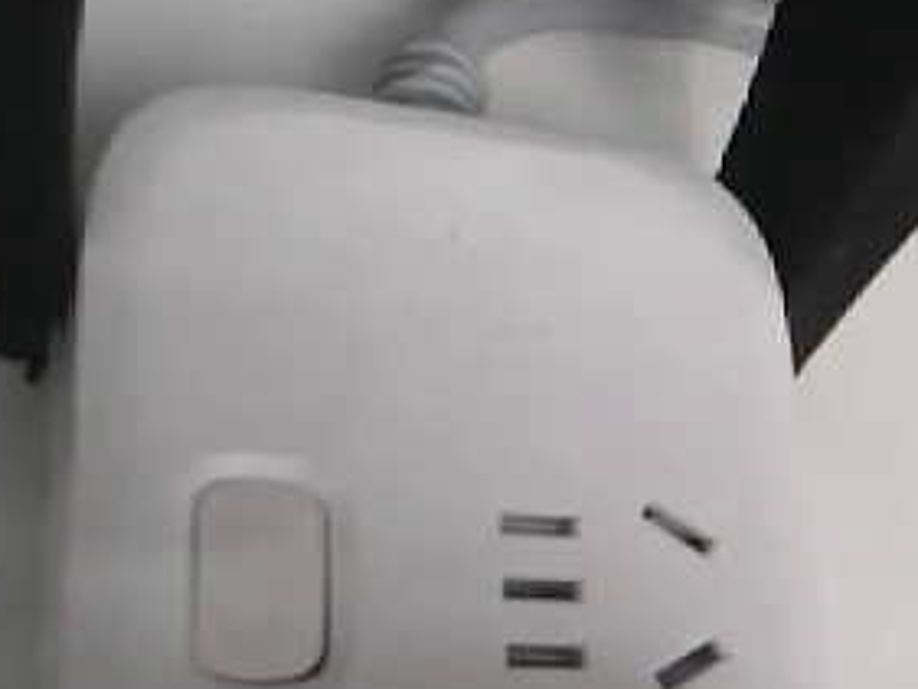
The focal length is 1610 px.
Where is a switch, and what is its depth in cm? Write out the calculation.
Pixel: (259, 524)
Edges: (262, 481), (262, 684)
Size in the image = 684 − 481 = 203 px
True size ≈ 1.9 cm
Distance from the camera = focal length × true size / size in the image = 1610 × 1.9 / 203 = 15.1 cm
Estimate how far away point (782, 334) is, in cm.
17.4
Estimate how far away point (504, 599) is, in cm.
15.0
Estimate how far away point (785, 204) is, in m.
0.175
